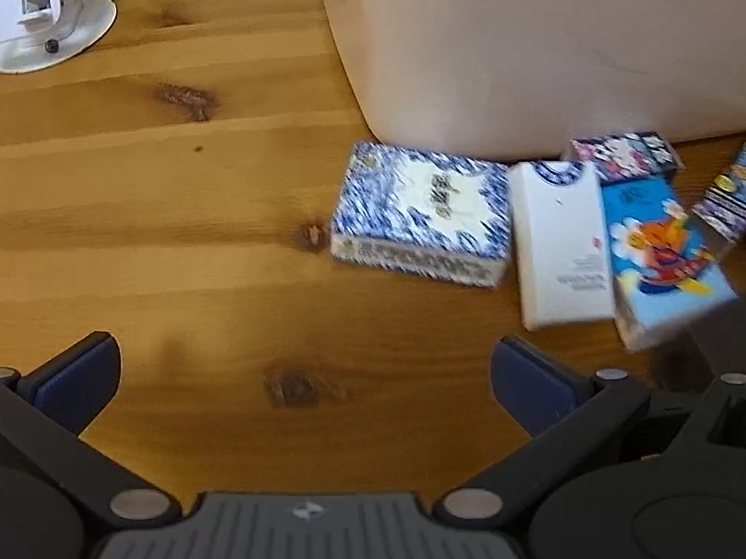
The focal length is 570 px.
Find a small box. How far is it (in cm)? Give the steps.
Location: (422, 213)
Opposite edges: (339, 198), (510, 228)
Apparent size = sqrt((510 - 339)**2 + (228 - 198)**2) = 174 px
True size ~ 6.2 cm
Depth = focal length * true size / apparent size = 570 * 6.2 / 174 = 20.3 cm
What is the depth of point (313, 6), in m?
0.34
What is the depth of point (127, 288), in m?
0.21
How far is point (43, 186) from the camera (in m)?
0.25
